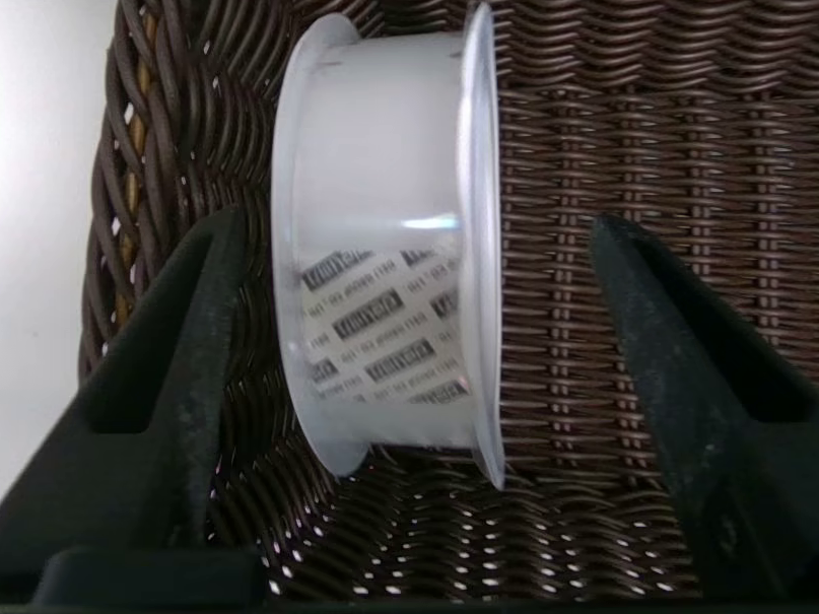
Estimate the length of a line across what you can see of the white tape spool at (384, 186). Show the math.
Actual span ≈ 8.3 cm
Edges: (382, 38), (390, 444)
Span in the image = √((390 - 382)² + (444 - 38)²) = 406 px
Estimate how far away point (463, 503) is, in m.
0.193
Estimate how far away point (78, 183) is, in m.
0.253
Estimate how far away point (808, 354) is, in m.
0.199
